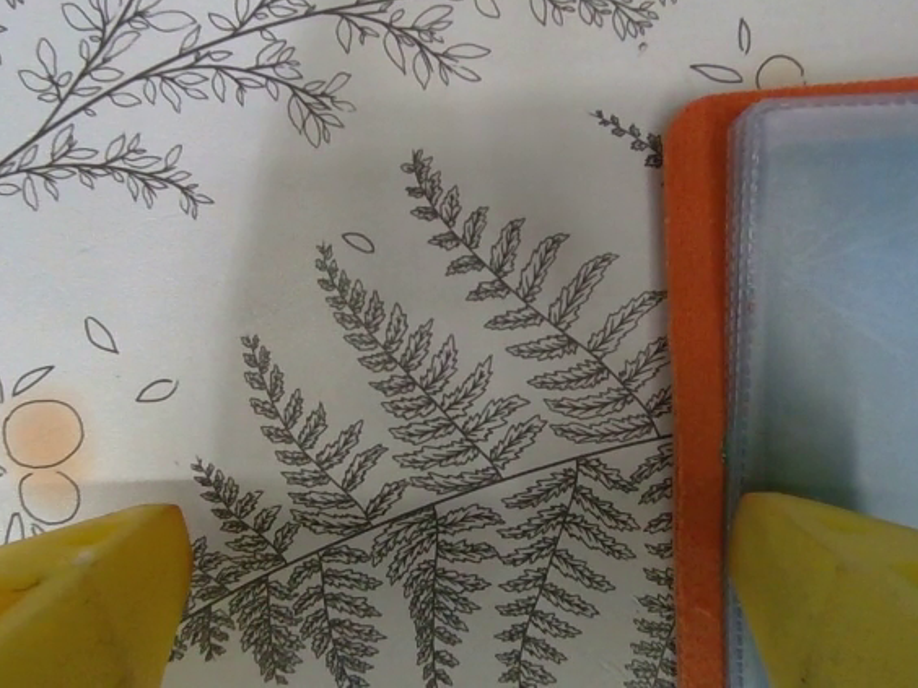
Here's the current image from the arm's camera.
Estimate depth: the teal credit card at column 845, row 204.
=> 88 mm or so.
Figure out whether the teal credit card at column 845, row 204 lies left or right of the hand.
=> That's right.
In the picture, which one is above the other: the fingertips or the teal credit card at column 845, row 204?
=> In the picture, the teal credit card at column 845, row 204 is above the fingertips.
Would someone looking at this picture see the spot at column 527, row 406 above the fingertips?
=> Yes.
